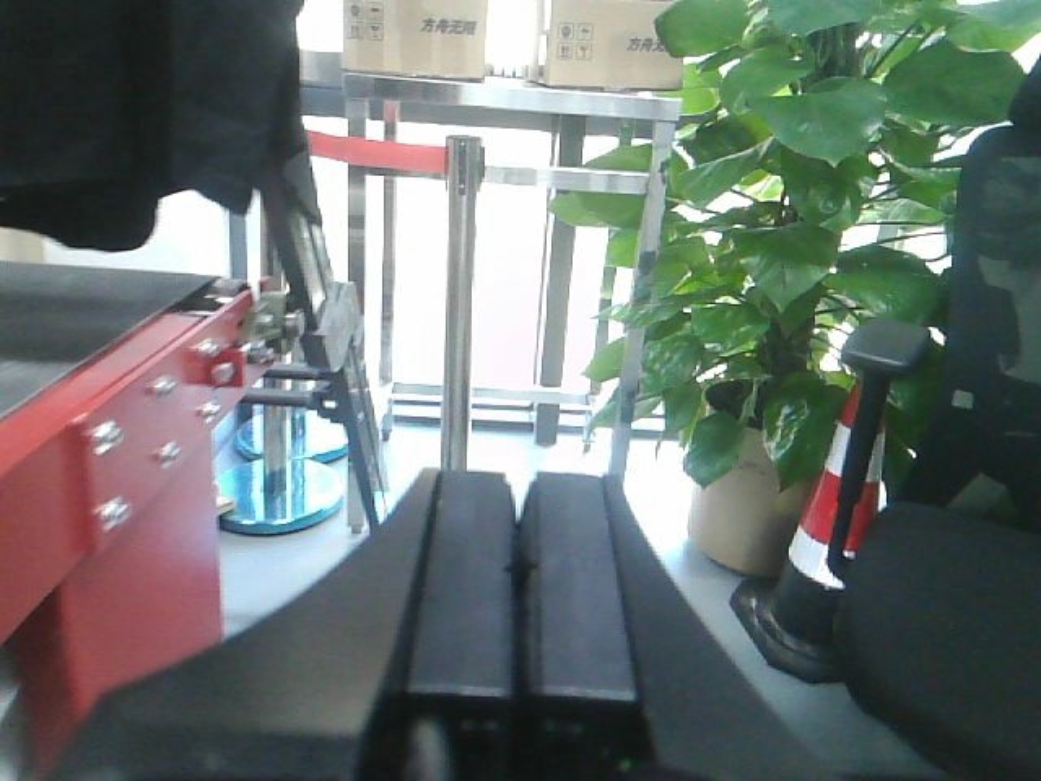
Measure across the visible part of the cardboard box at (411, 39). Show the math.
True size ≈ 25.2 cm
Edges: (345, 39), (485, 39)
Size in pixels = 485 − 345 = 140 px
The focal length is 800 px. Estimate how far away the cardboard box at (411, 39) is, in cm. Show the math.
Depth = focal length × true size / size in pixels = 800 × 25.2 / 140 = 144.0 cm
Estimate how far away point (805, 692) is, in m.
1.368
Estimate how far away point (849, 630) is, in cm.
93.8
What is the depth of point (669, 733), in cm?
6.6
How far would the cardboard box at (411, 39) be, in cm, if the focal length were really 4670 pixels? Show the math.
Depth = focal length × true size / size in pixels = 4670 × 25.2 / 140 = 840.6 cm
